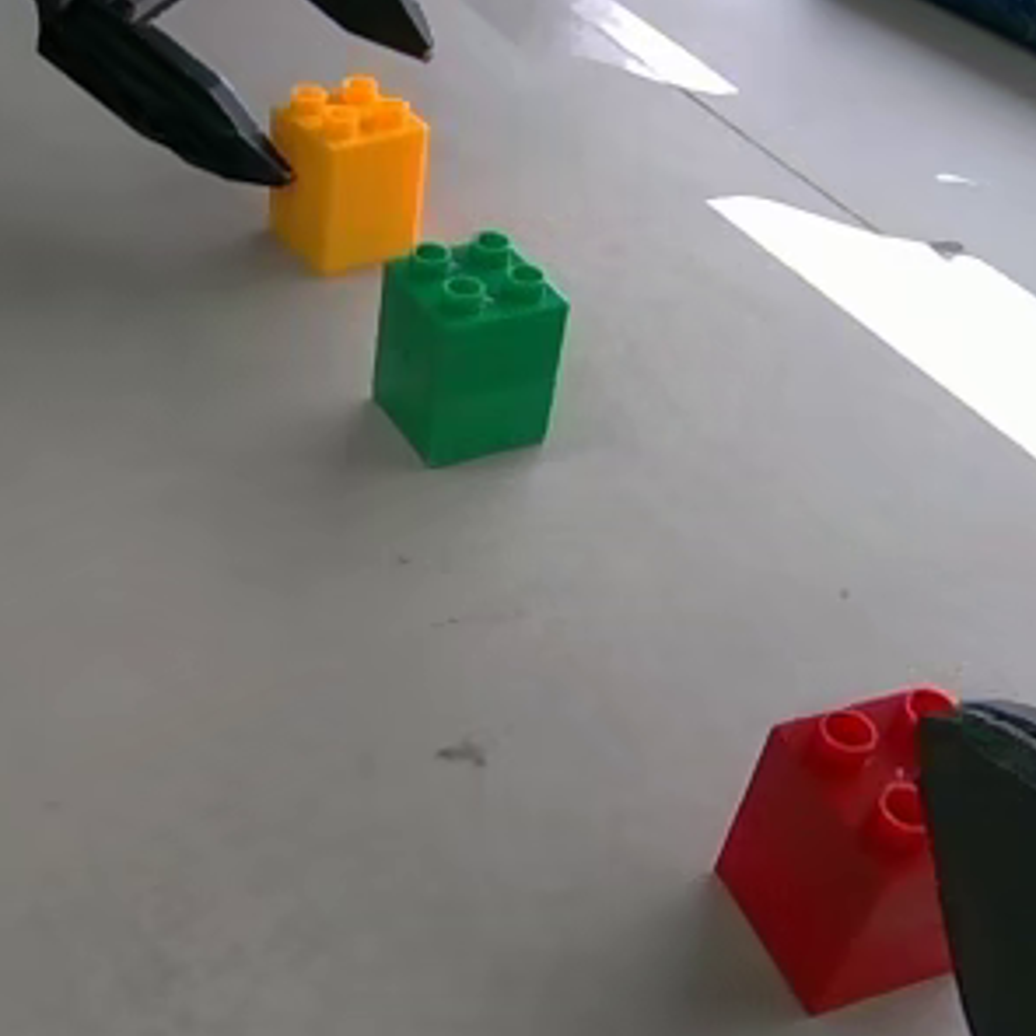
If the picture were reflected across its vertical centre line, is the green cube at (467,316) then to the left or right of the red cube at (824,859)?
Right
Which image half, left or right, should the arm drop a lid in so it shares a side with the red cube at (824,859)?
Right
